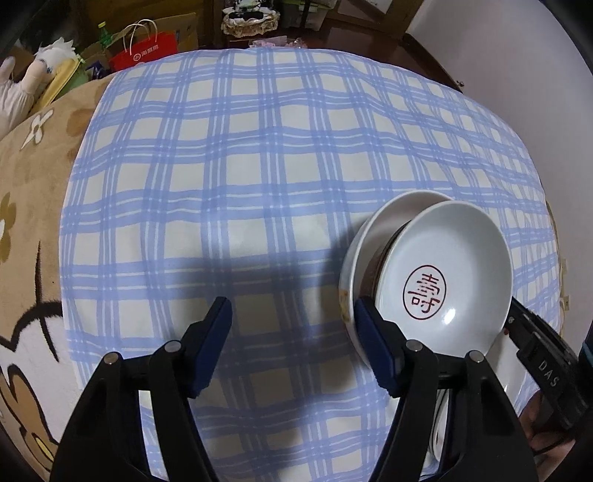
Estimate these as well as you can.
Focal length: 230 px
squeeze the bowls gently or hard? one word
Gently
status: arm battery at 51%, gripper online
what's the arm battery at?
The arm battery is at 51%.
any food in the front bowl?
No, it's empty.
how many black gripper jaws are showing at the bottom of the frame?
Two gripper jaws are showing.
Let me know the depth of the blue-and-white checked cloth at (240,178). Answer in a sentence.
The camera is separated from the blue-and-white checked cloth at (240,178) by 177 mm.
